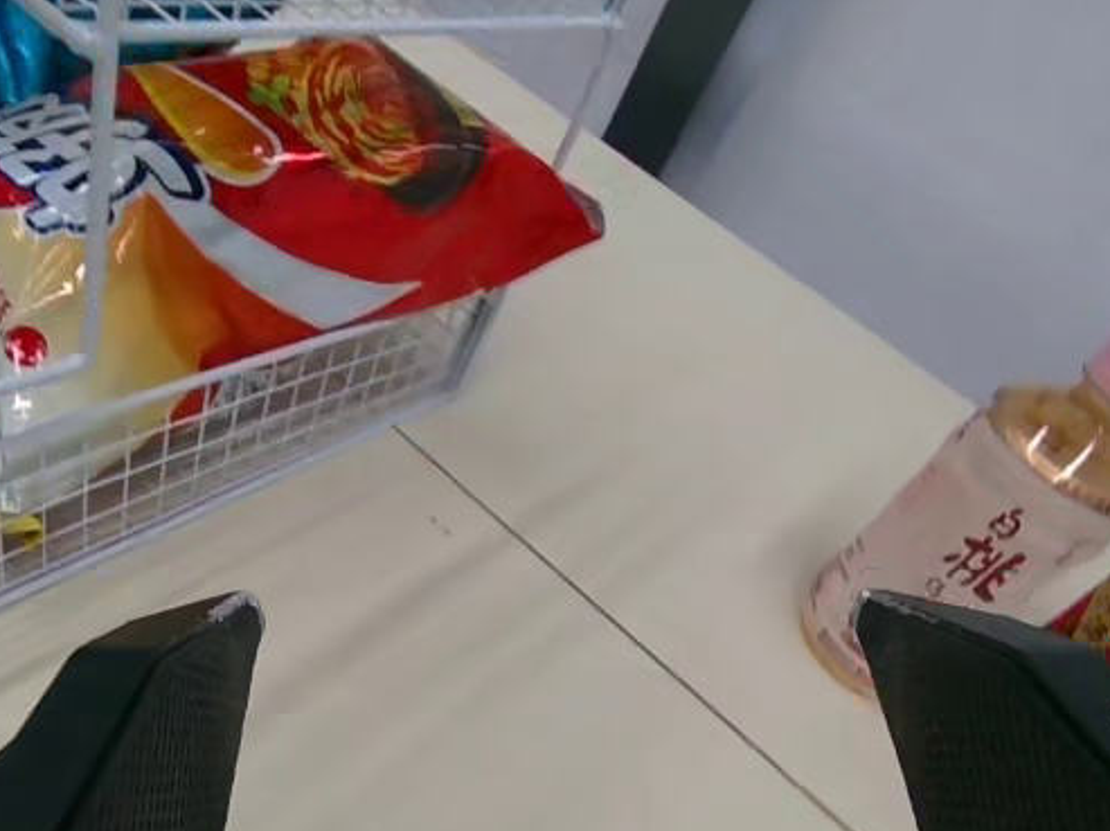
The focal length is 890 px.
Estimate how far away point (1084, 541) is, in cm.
27.5
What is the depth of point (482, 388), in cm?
39.5
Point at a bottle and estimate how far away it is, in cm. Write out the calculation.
Position in the image: (1036, 483)
Edge pixels: (955, 430), (1055, 569)
Apparent size = √((1055 − 955)² + (569 − 430)²) = 171 px
True size ≈ 5.5 cm
Distance from the camera = focal length × true size ÷ apparent size = 890 × 5.5 ÷ 171 = 28.6 cm
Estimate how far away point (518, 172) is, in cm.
26.6
